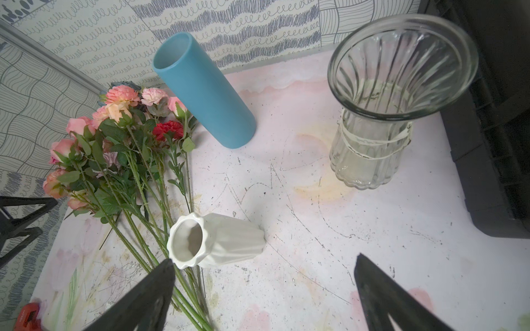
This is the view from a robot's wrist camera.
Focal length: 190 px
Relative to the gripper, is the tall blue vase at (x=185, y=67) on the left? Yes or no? yes
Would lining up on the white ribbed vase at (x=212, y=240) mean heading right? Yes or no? no
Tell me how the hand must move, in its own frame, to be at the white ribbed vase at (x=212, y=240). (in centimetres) left: 5.3 centimetres, down: 6.8 centimetres and forward: 7.6 centimetres
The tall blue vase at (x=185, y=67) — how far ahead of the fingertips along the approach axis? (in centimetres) ~21.9 centimetres
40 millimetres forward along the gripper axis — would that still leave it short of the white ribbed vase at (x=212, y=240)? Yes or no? yes
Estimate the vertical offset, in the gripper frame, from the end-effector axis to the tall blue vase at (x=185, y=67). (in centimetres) up: 8.3 centimetres
